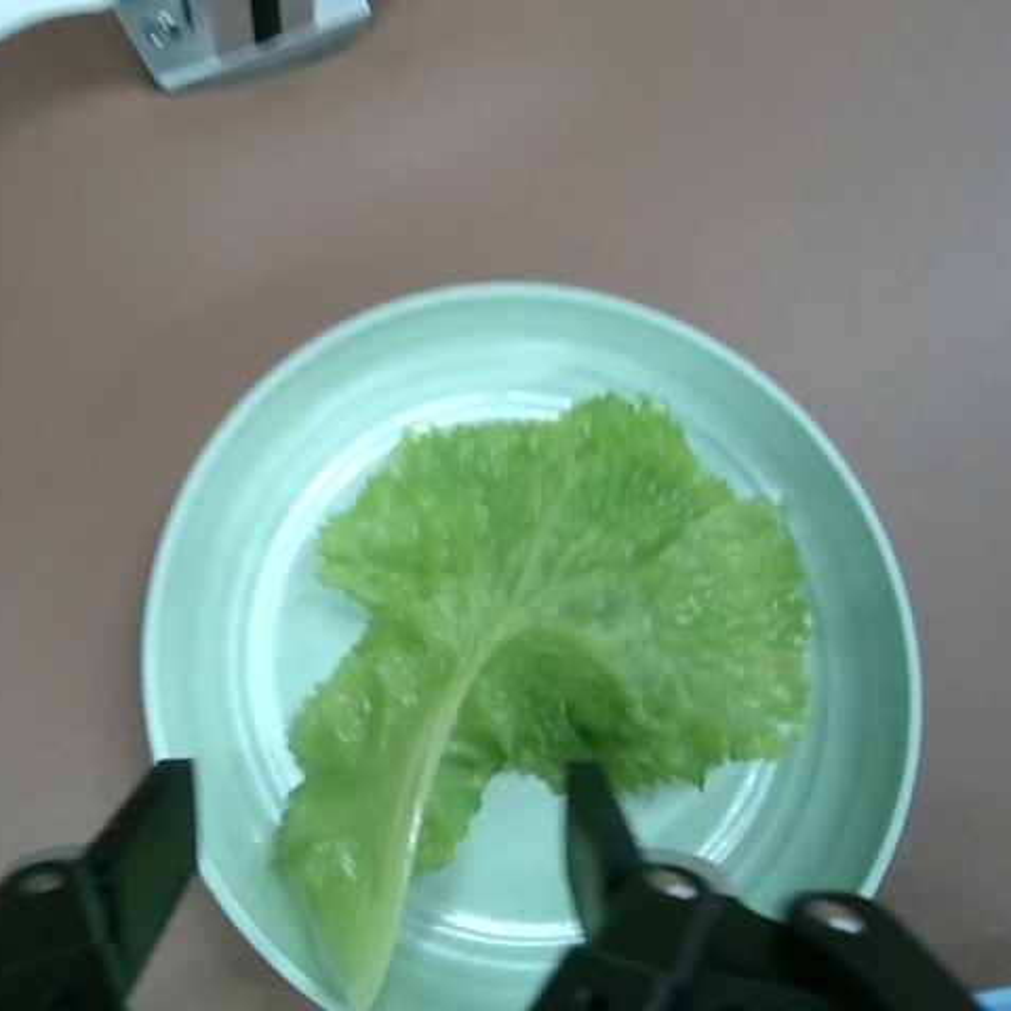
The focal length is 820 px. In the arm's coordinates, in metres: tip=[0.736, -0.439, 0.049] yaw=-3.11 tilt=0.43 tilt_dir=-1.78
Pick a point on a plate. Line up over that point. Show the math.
Plate: pixel (243, 630)
Spot straight below the gripper: (373, 819)
Error right in the image ~ -0.035 m
Error up in the image ~ 0.047 m
Image right, in the arm's axes = (cos(yaw), sin(yaw)) = (cos(-3.11), sin(-3.11)) = (-1.000, -0.032)
Image up, in the arm's axes = (-sin(yaw), cos(yaw)) = (0.032, -1.000)
Move = error right * image right + error up * image up = -0.035 * (-1.000, -0.032) + 0.047 * (0.032, -1.000) = (0.037, -0.046) m
Goal = tip + move = (0.736, -0.439) + (0.037, -0.046) = (0.773, -0.485) m
Length of the move = sqrt(0.037**2 + (-0.046)**2) = 0.059 m
Lined up before the move (within 0.02 m)? 0.059 >= 0.02, so no
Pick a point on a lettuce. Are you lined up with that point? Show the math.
Lettuce: pixel (576, 599)
Spot straight below the gripper: (373, 819)
Error right in the image ~ 0.052 m
Error up in the image ~ 0.052 m
Image right, in the arm's axes = (cos(yaw), sin(yaw)) = (cos(-3.11), sin(-3.11)) = (-1.000, -0.032)
Image up, in the arm's axes = (-sin(yaw), cos(yaw)) = (0.032, -1.000)
Move = error right * image right + error up * image up = 0.052 * (-1.000, -0.032) + 0.052 * (0.032, -1.000) = (-0.050, -0.054) m
Goal = tip + move = (0.736, -0.439) + (-0.050, -0.054) = (0.686, -0.493) m
Length of the move = sqrt((-0.050)**2 + (-0.054)**2) = 0.074 m
Lined up (within 0.02 m)? 0.074 >= 0.02, so no
